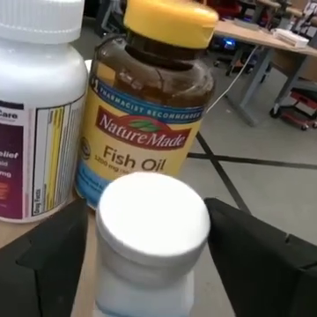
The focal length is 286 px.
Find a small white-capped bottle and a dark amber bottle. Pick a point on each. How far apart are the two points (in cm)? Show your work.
Small white-capped bottle: at (149, 231), depth ≈ 8.7 cm
Dark amber bottle: at (149, 105), depth ≈ 14.8 cm
Gap across the image ≈ 5.0 cm
Depth gap = 14.8 - 8.7 = 6.1 cm
Straight-line distance = √(gap across the image² + depth gap²) = √(5.0² + 6.1²) = 7.9 cm
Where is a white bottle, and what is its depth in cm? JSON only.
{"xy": [18, 114], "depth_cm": 13.5}
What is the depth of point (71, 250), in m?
0.082
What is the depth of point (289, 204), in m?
1.947
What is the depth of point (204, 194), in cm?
184.7
